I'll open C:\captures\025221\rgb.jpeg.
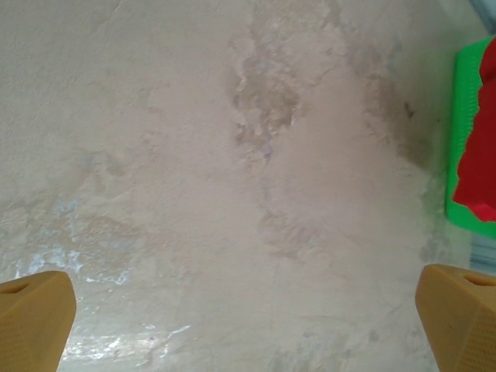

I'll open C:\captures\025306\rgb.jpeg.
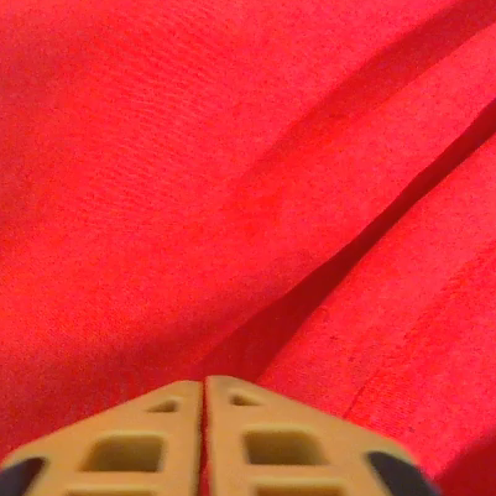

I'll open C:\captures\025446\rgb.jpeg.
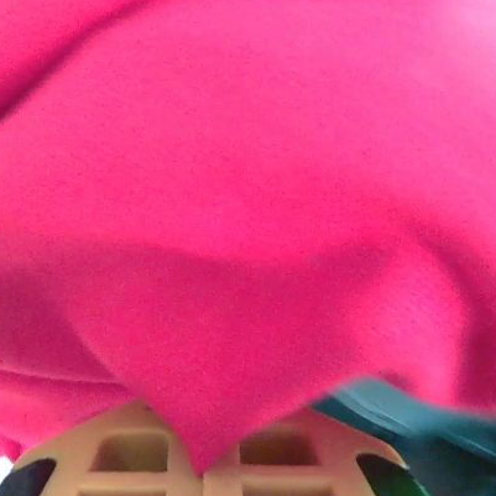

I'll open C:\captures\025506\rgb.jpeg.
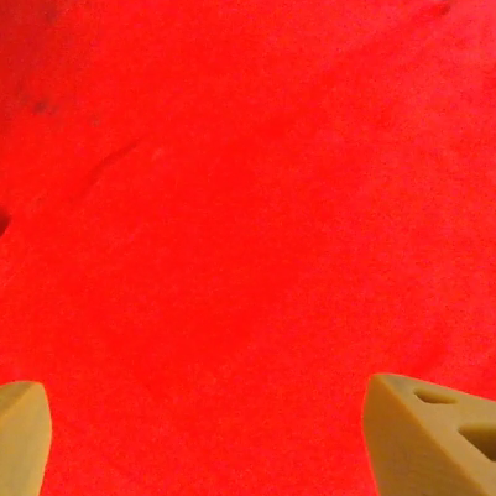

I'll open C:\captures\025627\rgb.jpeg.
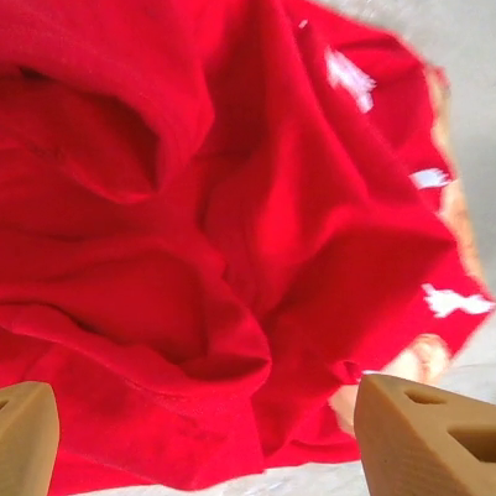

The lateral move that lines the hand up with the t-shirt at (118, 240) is 0.03 m left.
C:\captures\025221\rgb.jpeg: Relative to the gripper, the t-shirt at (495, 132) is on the right.
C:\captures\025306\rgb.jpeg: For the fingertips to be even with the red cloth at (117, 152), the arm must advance 0.05 m.
